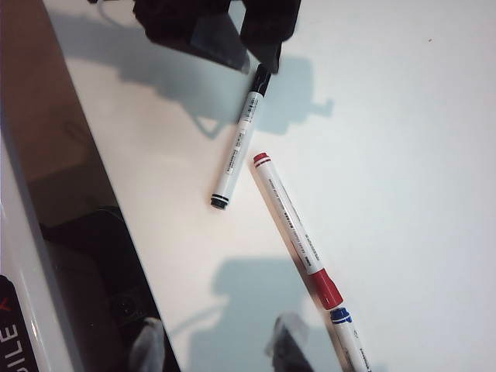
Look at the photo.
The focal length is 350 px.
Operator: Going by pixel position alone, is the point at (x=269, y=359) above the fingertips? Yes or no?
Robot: no
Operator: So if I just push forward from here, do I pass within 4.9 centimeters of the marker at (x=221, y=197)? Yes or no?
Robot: no
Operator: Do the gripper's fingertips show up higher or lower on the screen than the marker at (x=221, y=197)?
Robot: lower
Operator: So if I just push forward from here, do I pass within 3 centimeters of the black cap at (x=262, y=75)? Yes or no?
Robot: yes
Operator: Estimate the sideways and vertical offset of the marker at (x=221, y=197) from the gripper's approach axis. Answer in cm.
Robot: left by 2 centimeters / down by 9 centimeters
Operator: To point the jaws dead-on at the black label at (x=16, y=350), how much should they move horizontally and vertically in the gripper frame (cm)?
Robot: left by 18 centimeters / down by 17 centimeters
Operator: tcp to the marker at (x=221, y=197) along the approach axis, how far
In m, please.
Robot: about 0.19 meters
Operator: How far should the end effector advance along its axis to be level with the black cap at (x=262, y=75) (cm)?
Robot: about 28 centimeters
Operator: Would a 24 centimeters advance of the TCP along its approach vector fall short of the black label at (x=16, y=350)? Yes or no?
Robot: no
